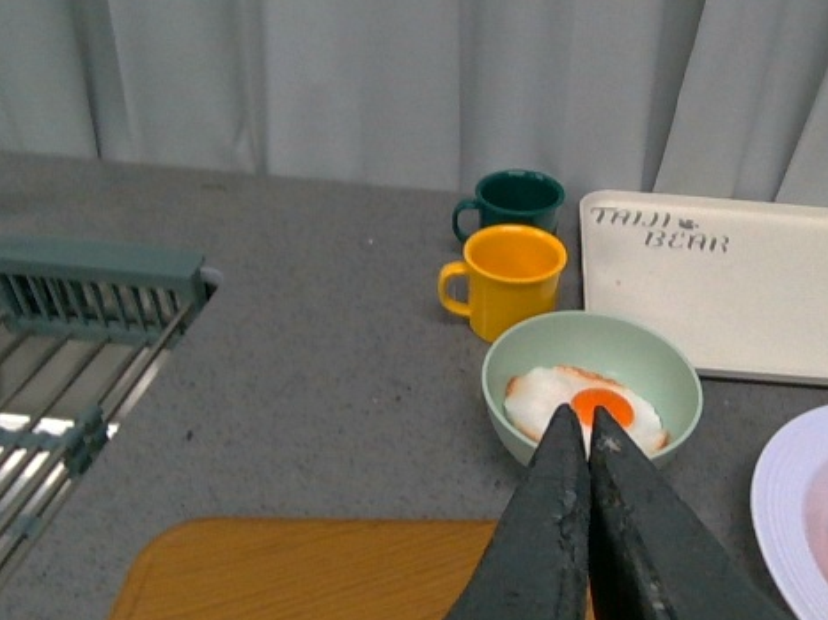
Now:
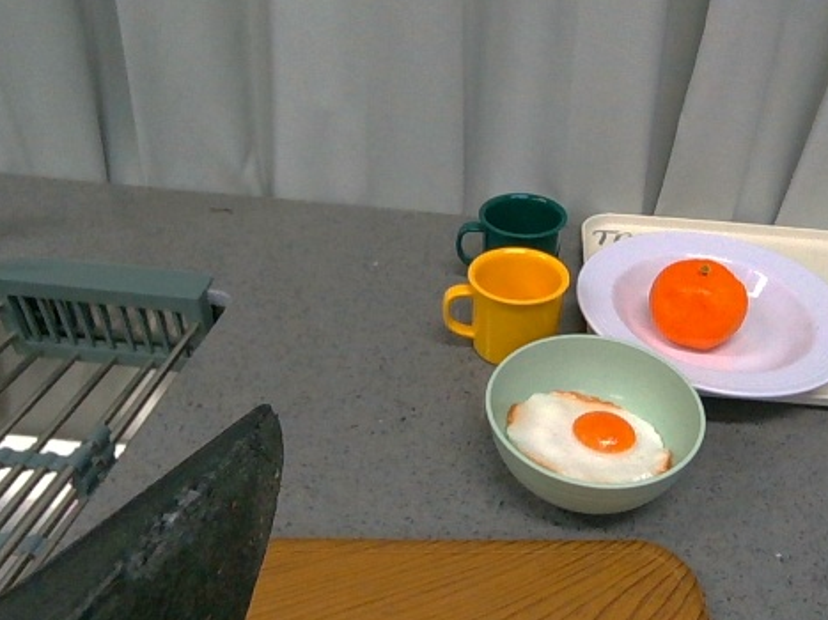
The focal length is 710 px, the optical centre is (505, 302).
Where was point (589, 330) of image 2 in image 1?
[586, 307]
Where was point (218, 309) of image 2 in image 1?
[211, 287]
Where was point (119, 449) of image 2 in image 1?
[112, 428]
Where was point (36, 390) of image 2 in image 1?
[29, 369]
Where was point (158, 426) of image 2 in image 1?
[151, 405]
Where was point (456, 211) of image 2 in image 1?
[452, 188]
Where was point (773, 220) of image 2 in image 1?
[773, 197]
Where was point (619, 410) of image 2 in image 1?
[617, 387]
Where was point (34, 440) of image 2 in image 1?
[27, 419]
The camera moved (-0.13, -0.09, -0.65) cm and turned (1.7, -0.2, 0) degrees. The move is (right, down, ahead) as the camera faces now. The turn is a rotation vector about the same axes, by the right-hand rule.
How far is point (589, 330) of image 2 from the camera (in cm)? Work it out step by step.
Match in image 1: (586, 307)
Lens distortion: small
With the camera's turn undone = (586, 307) rotated by (-1.7, 0.2, 0) degrees = (589, 328)
Parallax in y = 328 − 330 = -2 px, too small to triangulate
Estimated depth ≈ 59.1 cm
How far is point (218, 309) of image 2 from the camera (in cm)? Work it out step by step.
Match in image 1: (211, 287)
Lens distortion: small
With the camera's turn undone = (211, 287) rotated by (-1.7, 0.2, 0) degrees = (214, 308)
Parallax in x = 214 − 218 = -4 px, too small to triangulate
Estimated depth ≈ 62.8 cm
